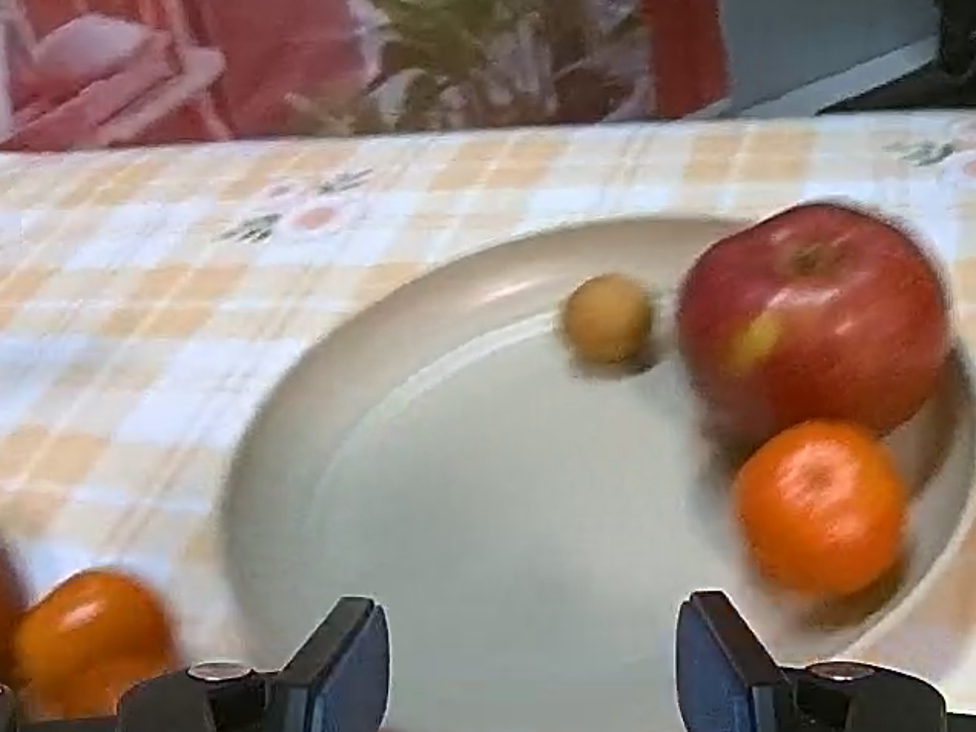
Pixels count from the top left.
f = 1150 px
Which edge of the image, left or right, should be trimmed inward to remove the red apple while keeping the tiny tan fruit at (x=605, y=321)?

right

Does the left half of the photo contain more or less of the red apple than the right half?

less

